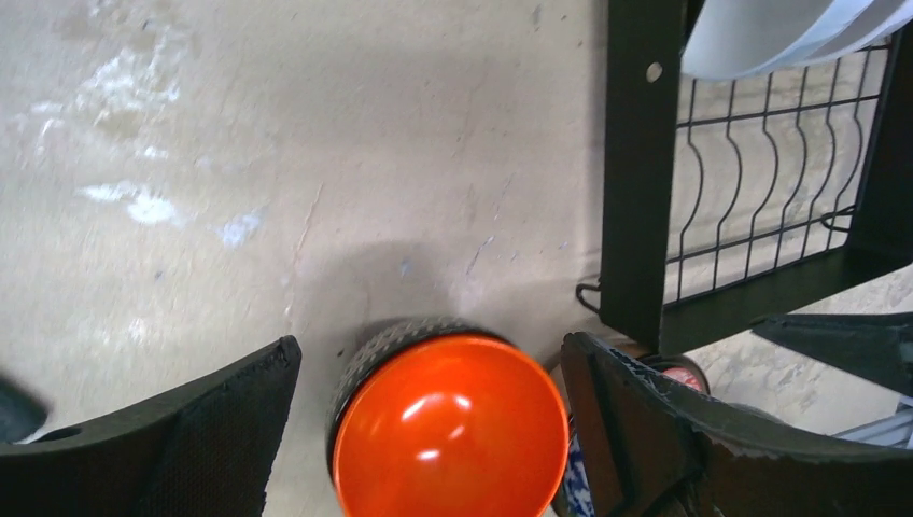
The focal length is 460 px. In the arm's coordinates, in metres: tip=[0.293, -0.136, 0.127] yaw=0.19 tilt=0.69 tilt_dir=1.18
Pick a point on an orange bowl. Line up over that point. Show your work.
Orange bowl: at (452, 425)
Going straight down, the gripper lands at: (359, 256)
Gap right in the image ≈ 0.038 m
Gap up in the image ≈ -0.092 m
Image right, in the arm's axes = (cos(yaw), sin(yaw)) = (cos(0.19), sin(0.19)) = (0.982, 0.189)
Image up, in the arm's axes = (-sin(yaw), cos(yaw)) = (-0.189, 0.982)
Move = gap right * image right + gap up * image up = 0.038 * (0.982, 0.189) + (-0.092) * (-0.189, 0.982) = (0.055, -0.083) m
Target = tip + move = (0.293, -0.136) + (0.055, -0.083) = (0.348, -0.219) m
Length of the move = sqrt(0.055^2 + (-0.083)^2) = 0.100 m
Lined up before the move (within 0.02 m)? 0.100 >= 0.02, so no
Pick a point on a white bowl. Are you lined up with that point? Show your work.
White bowl: at (775, 32)
Going straight down, the gripper lands at: (359, 256)
Gap right in the image ≈ 0.167 m
Gap up in the image ≈ 0.108 m
Image right, in the arm's axes = (cos(yaw), sin(yaw)) = (cos(0.19), sin(0.19)) = (0.982, 0.189)
Image up, in the arm's axes = (-sin(yaw), cos(yaw)) = (-0.189, 0.982)
Move = gap right * image right + gap up * image up = 0.167 * (0.982, 0.189) + 0.108 * (-0.189, 0.982) = (0.144, 0.138) m
Target = tip + move = (0.293, -0.136) + (0.144, 0.138) = (0.437, 0.002) m
Length of the move = sqrt(0.144^2 + 0.138^2) = 0.199 m
Lined up (within 0.02 m)? 0.199 >= 0.02, so no
